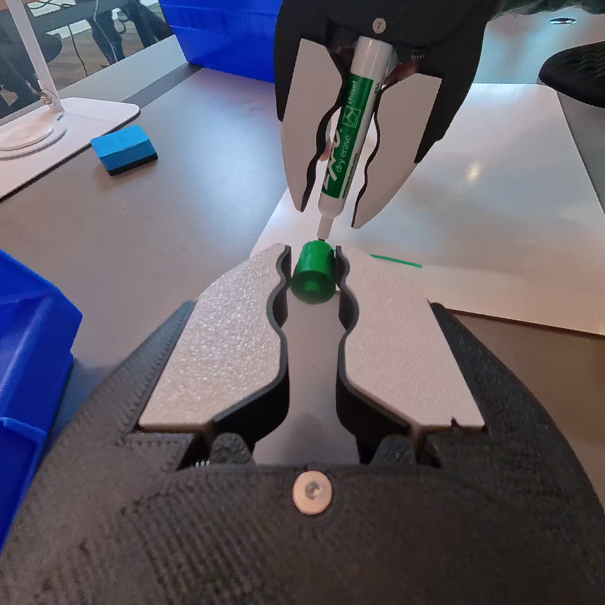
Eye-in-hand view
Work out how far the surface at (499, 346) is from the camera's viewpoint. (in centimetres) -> Its depth is about 17.0 centimetres.
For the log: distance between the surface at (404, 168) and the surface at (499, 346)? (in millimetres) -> Just about 108 millimetres.
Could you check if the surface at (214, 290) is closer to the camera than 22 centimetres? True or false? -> true
